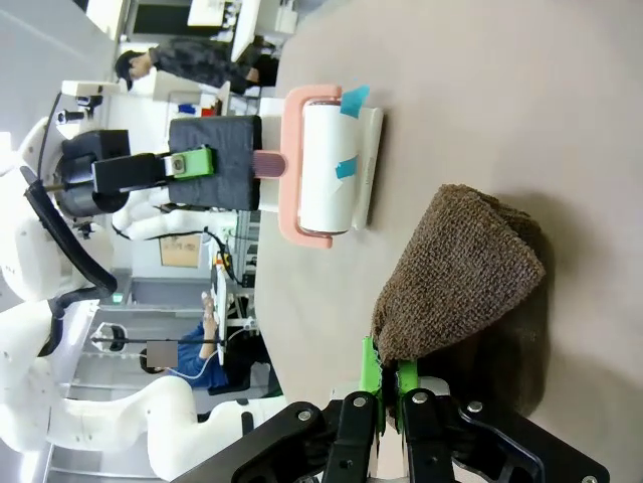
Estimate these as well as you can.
Is the distance from the camera to the point at (58, 84) smaller than the distance from the camera to the point at (626, 312)? Write 1 for yes and 0 for no.

0

From the camera's point of view, is the point at (42, 253) or the point at (267, 17) farther away? Tell me briefly.

I think the point at (267, 17).

Estimate depth: the point at (334, 94). No need to be exact. Tell me briefly.

10 in.

Please tell me the depth of the point at (456, 454) as seen from the camera. No need to be exact. Tell me briefly.

About 3 in from the camera.

From the camera, how far is the point at (328, 330)? No need to be exact. Tell me briefly.

I'd estimate 16 in.

How long would a straight line from the point at (58, 84) to the point at (42, 253) be? No need to be exact. Tell me briefly.

My estimate is 151 in.

Report the point-to-point distance between the point at (456, 454) and the point at (267, 17). No need to be exact. Tell me briefly.

About 61 in, straight-line.

